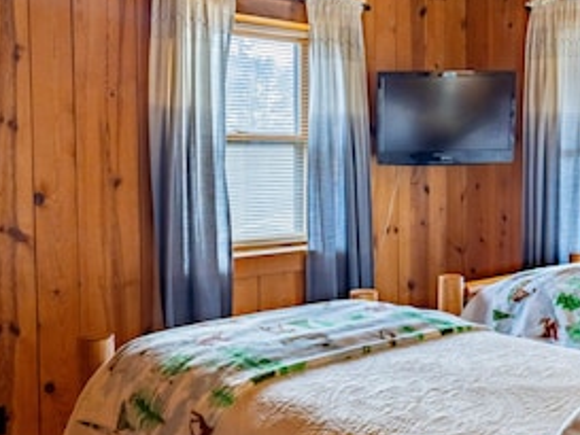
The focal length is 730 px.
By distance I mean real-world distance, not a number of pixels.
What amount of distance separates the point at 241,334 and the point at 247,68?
1832 mm

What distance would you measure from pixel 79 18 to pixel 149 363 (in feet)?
5.61

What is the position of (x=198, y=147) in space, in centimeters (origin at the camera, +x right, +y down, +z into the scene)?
(-39, -31, 329)

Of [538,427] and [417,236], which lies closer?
[538,427]

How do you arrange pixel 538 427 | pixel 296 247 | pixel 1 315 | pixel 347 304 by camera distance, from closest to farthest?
1. pixel 538 427
2. pixel 347 304
3. pixel 1 315
4. pixel 296 247

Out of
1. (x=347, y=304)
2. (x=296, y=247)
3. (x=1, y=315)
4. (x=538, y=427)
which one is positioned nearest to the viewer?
(x=538, y=427)

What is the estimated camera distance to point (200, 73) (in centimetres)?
330

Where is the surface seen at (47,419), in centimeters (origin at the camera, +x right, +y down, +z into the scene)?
(-96, 81, 313)

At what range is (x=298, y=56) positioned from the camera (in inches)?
149

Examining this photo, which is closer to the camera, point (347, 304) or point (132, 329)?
point (347, 304)

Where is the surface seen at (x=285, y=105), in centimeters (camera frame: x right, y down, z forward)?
(-1, -58, 378)

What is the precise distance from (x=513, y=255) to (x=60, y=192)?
253cm

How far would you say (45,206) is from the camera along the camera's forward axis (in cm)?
309

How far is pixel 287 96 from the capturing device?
3783mm

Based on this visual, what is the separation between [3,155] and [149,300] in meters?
0.85

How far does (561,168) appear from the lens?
12.3ft

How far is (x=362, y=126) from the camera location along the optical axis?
381 centimetres

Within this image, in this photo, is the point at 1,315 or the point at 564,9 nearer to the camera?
the point at 1,315

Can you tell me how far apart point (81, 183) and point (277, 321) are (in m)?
1.27

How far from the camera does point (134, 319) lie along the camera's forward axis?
10.8ft

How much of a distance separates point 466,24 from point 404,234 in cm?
139

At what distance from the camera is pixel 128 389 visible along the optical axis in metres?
2.03

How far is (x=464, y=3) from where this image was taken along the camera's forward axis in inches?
174
